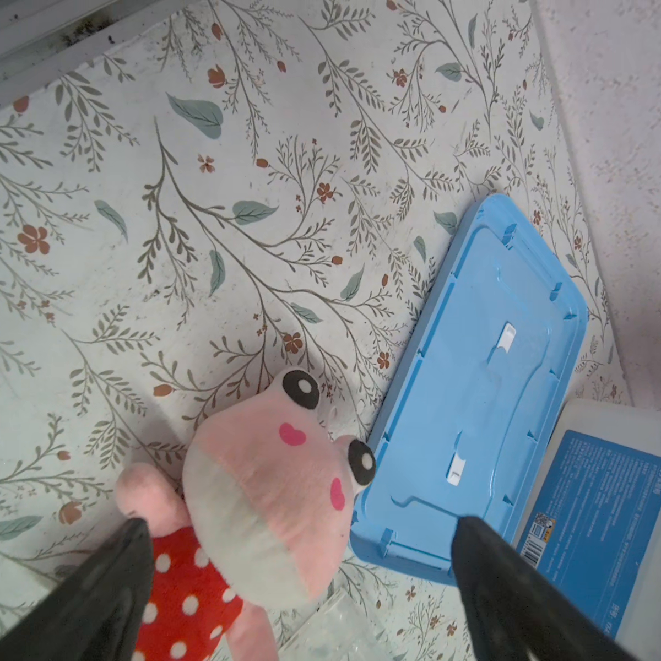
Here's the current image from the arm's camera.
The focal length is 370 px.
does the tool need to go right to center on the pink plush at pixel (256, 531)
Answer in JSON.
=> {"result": false}
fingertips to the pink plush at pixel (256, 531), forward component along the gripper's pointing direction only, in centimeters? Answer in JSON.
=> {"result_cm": 6.2}
